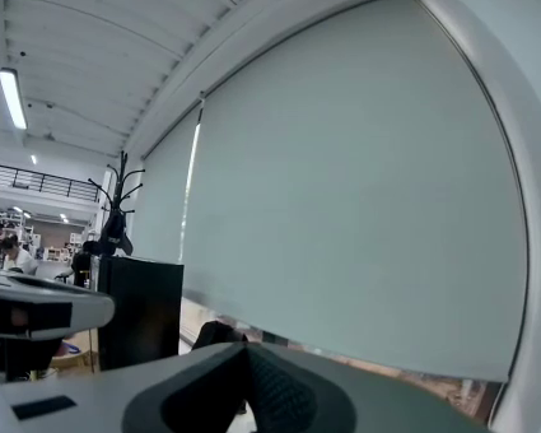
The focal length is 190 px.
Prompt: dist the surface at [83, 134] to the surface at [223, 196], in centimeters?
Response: around 313.8 cm

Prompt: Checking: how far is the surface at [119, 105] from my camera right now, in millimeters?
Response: around 1907 mm

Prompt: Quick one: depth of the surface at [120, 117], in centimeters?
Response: around 211.2 cm

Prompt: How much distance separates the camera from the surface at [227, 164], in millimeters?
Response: around 1164 mm

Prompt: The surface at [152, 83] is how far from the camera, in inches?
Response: around 68.7 in

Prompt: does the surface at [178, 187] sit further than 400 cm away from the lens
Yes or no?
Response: no

